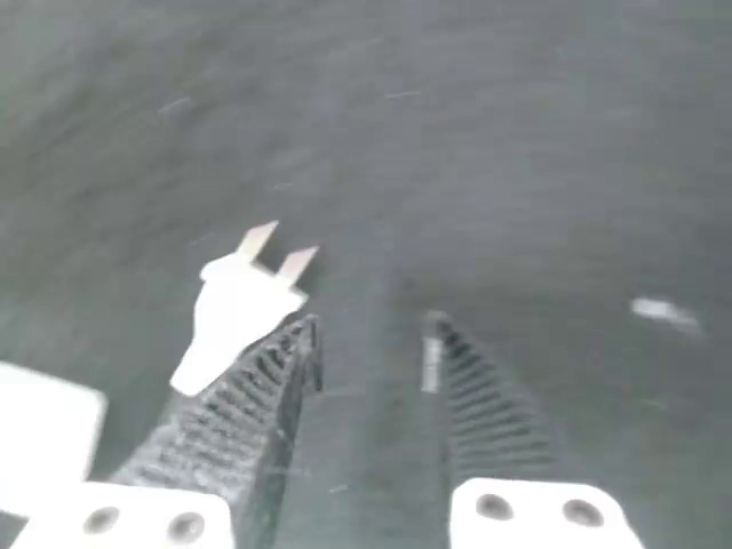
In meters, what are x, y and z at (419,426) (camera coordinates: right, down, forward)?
(0.017, 0.046, 0.151)

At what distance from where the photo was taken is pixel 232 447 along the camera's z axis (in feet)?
0.288

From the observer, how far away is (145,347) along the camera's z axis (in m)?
0.157

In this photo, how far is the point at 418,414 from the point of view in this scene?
15.1cm

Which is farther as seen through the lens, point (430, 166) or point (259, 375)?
point (430, 166)

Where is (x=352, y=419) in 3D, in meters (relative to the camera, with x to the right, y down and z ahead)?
(-0.002, 0.044, 0.152)

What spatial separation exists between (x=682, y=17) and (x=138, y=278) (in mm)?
171

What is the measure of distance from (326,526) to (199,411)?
0.080 meters

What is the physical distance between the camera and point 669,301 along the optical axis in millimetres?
144

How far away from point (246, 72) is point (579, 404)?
135 mm

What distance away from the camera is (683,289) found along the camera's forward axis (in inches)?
5.65

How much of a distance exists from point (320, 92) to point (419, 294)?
65 millimetres

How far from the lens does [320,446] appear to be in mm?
153

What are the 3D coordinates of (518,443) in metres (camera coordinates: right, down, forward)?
(0.027, 0.030, 0.090)

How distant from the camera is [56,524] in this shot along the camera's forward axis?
0.070 meters

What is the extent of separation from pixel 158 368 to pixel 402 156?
9.6cm

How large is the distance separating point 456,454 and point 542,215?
82mm

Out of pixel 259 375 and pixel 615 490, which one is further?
pixel 615 490

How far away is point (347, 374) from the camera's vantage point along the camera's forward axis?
0.152 meters

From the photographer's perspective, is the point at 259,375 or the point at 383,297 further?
the point at 383,297

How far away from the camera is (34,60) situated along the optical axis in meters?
0.159
